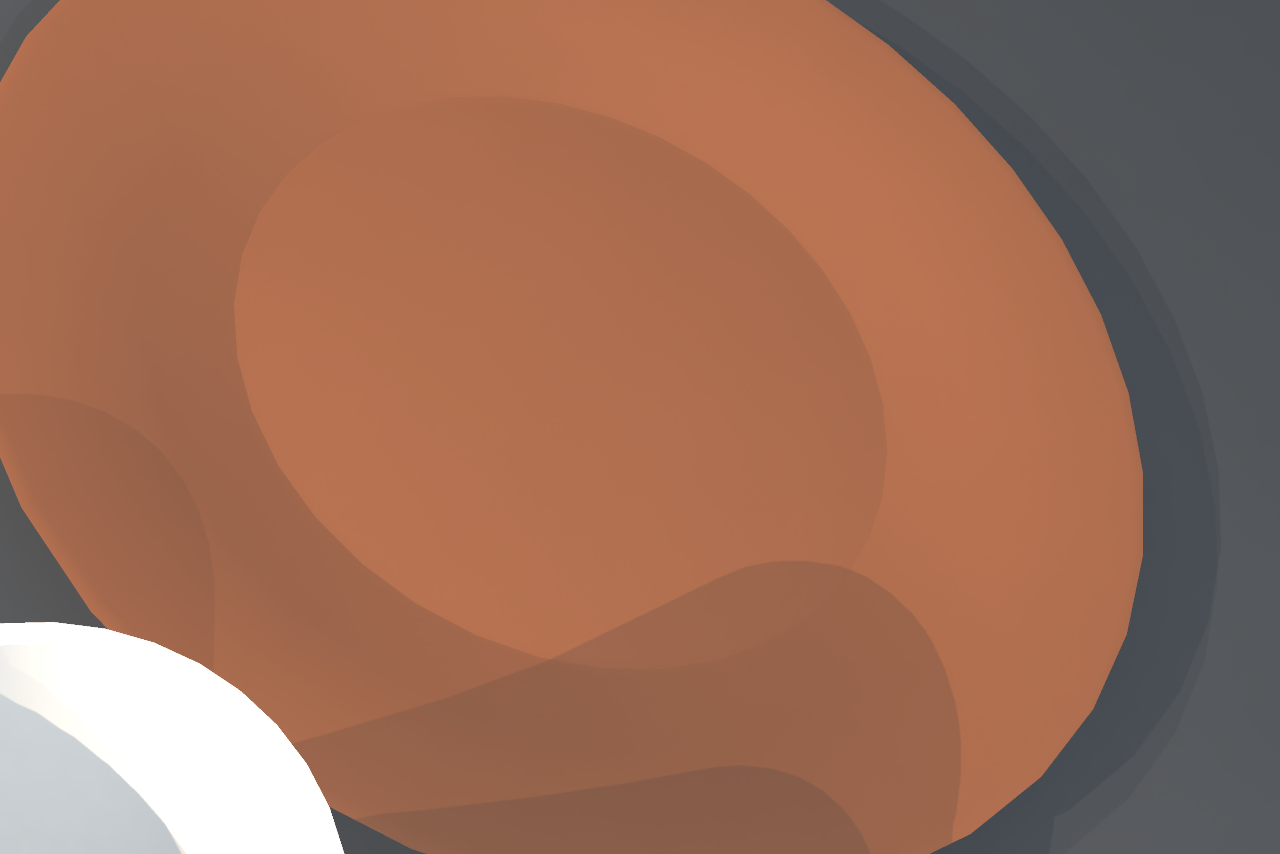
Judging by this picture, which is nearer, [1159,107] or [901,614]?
[901,614]

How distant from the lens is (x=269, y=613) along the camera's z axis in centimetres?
34.7

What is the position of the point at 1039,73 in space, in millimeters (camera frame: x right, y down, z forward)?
(115, -102, 544)

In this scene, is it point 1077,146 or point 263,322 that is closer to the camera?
point 263,322

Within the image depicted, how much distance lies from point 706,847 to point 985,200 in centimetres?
19.9

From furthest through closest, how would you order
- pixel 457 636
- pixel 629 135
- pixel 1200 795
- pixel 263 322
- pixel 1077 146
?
pixel 1077 146
pixel 629 135
pixel 1200 795
pixel 263 322
pixel 457 636

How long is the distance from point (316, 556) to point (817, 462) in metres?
0.121

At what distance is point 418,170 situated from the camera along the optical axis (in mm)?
432

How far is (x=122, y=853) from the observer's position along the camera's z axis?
270 mm

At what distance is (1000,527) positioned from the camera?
42.5 centimetres

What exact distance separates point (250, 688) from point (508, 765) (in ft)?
0.163

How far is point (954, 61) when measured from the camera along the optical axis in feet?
1.748

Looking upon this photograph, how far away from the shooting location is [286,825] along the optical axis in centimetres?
23.9

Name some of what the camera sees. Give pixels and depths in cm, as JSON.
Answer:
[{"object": "plate", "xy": [568, 411], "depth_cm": 40.9}]

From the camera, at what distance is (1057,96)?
0.541m

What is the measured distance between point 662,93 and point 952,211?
78 mm

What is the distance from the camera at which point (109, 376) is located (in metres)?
0.361

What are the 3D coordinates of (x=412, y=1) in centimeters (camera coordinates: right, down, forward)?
(-5.4, -10.1, 45.0)
